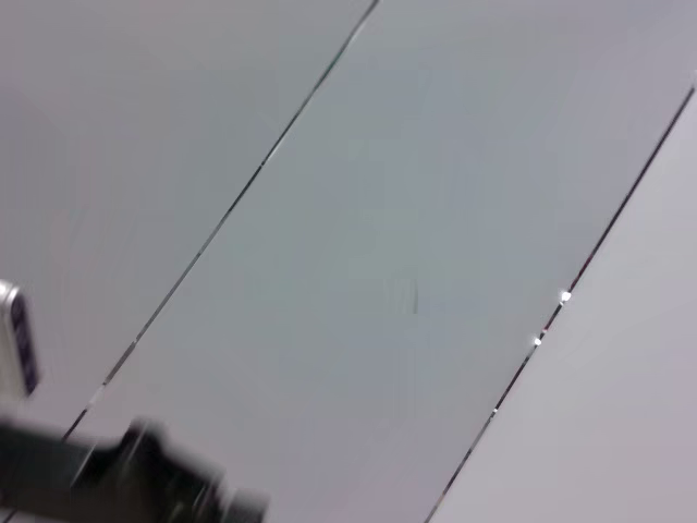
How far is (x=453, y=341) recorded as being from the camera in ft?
2.539

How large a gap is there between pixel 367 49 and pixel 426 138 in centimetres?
11.6

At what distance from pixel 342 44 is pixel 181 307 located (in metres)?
0.327

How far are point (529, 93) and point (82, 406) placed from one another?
595 millimetres

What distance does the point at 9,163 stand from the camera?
2.068 feet

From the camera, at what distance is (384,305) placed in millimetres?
746

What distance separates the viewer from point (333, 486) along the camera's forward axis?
75.3 centimetres

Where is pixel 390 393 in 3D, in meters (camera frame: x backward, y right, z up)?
(-0.759, 0.040, -0.151)

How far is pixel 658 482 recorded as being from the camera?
59.5cm

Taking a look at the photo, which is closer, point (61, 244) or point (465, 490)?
point (61, 244)

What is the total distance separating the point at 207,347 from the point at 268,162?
204 millimetres

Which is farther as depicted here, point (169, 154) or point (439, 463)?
point (439, 463)

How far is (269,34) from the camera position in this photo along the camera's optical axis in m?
0.684

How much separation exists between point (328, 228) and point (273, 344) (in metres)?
0.140

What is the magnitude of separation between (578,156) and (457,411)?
0.337m

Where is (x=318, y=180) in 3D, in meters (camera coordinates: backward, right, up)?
(-0.709, -0.040, 0.089)

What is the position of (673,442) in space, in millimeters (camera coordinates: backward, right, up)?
(-605, 289, -163)

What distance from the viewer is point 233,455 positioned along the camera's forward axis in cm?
71.7

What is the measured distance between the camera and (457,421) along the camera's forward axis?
0.787m

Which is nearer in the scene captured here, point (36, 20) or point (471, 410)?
point (36, 20)

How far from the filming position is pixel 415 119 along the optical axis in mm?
734
